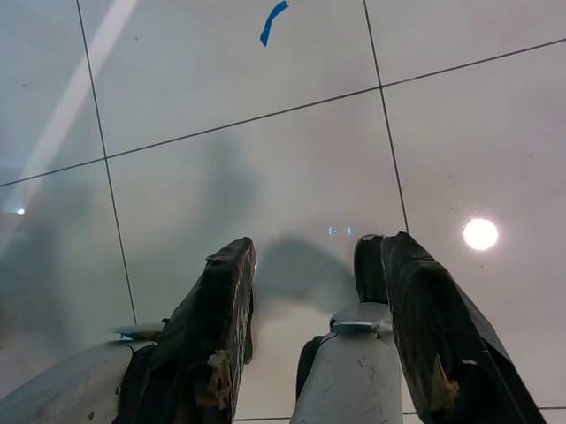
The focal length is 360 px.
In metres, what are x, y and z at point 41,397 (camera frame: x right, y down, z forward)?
(-0.194, 0.151, 0.278)

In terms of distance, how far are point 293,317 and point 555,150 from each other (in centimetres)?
53.3

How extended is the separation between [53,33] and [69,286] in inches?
23.60

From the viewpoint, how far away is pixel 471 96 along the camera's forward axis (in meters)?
0.595

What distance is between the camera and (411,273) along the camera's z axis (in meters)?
0.082

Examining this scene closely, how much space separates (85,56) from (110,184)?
0.980 feet

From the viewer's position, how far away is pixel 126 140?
770mm

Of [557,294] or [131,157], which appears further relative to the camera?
[131,157]

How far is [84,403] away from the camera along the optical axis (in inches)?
11.21

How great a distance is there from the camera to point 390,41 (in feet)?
2.039

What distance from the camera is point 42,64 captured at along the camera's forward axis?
32.44 inches

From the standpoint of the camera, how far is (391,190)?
62.9 centimetres

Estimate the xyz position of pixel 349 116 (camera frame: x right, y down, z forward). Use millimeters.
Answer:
(119, -167, 642)

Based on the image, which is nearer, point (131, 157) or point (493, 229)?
point (493, 229)

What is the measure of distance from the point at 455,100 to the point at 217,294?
0.640m

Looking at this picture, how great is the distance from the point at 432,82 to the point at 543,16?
19.0 centimetres

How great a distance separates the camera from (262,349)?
69.5 centimetres

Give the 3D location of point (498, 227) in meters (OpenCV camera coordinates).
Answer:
(0.361, 0.033, 0.593)

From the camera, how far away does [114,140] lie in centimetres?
77.9

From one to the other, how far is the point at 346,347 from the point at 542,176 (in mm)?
520
